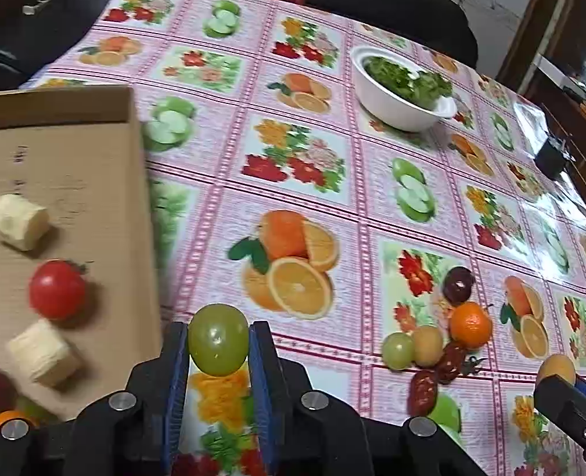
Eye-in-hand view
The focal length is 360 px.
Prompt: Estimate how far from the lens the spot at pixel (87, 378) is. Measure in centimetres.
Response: 15.4 centimetres

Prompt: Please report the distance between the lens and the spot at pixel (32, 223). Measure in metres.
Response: 0.171 metres

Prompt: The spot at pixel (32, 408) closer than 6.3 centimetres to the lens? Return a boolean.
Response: False

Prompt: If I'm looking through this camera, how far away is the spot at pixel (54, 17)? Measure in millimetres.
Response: 984 millimetres

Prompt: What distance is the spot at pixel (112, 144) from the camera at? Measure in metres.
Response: 0.267 metres

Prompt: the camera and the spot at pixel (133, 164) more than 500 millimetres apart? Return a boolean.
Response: False

